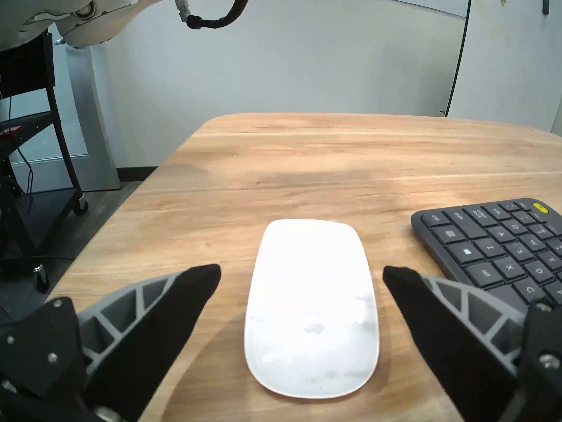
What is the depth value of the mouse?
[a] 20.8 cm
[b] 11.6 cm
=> b
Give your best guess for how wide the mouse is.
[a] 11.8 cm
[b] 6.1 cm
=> b
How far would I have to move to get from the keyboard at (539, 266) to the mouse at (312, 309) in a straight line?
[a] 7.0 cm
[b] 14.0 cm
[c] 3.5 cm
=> b
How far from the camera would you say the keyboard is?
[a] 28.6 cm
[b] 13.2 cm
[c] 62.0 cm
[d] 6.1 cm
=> b
